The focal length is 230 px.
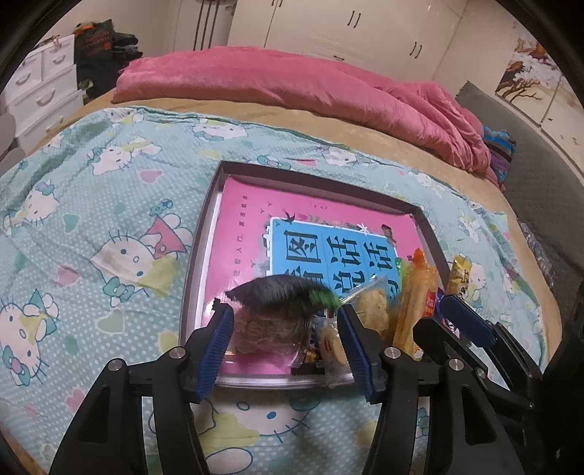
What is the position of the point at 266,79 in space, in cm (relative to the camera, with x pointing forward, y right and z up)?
(42.4, -5.0, 40.7)

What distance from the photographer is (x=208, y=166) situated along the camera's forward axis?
0.267 meters

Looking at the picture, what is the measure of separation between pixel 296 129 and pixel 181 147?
0.228 meters

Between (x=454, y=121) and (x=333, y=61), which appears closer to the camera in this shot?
(x=454, y=121)

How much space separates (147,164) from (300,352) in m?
0.290

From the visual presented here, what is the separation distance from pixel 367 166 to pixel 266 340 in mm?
374

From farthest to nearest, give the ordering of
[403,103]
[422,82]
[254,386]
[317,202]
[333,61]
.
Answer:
[333,61] > [422,82] > [403,103] > [317,202] > [254,386]

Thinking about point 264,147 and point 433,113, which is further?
point 433,113

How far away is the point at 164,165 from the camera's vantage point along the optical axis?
0.251m

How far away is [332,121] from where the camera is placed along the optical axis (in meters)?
0.485

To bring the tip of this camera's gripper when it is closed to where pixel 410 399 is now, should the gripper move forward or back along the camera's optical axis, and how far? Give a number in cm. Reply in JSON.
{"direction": "back", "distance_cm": 8.2}

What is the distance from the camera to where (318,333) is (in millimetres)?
154

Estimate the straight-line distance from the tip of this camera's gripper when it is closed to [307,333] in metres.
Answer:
0.038

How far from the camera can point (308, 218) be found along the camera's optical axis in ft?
0.858

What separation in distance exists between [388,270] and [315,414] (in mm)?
180

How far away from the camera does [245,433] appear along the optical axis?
12.5cm

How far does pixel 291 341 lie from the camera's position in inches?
6.09

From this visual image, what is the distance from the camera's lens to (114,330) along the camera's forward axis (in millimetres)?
135

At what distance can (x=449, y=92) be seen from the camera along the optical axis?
67.3cm

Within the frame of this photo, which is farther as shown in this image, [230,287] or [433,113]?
[433,113]

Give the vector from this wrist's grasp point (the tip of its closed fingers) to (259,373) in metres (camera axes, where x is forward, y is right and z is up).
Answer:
(0.022, -0.021, -0.058)

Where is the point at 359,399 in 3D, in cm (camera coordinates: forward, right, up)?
(16.2, 6.4, -13.3)

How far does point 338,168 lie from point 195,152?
232 mm

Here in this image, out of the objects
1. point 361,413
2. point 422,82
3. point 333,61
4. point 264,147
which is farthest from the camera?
point 333,61

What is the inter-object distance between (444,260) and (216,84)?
1.826 ft

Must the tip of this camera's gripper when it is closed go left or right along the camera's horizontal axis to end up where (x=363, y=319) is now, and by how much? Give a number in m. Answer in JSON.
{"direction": "right", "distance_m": 0.063}

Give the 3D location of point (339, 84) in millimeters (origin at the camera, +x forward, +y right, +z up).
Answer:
(488, 144, 457)
